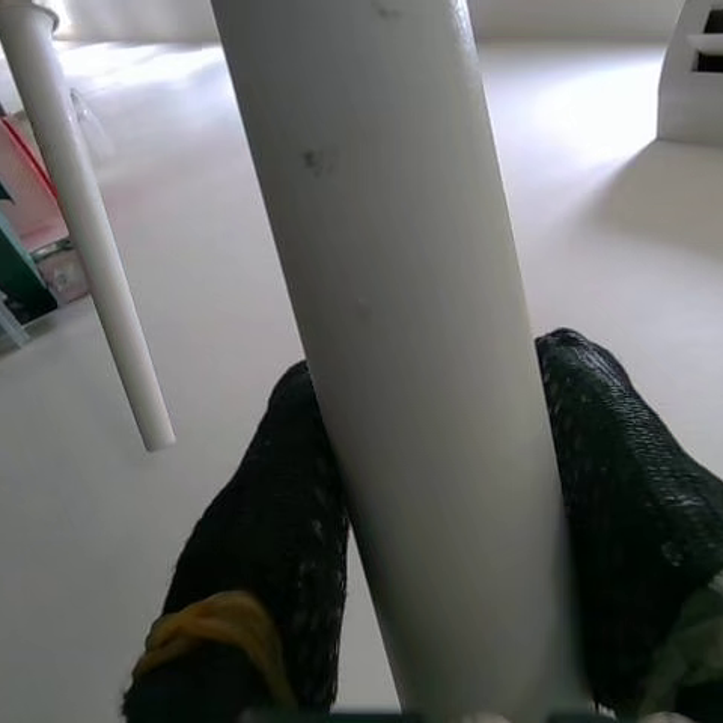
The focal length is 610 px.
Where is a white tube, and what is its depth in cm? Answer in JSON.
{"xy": [395, 300], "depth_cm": 6.2}
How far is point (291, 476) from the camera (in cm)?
6.6
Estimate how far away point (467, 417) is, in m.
0.064
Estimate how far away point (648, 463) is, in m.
0.061
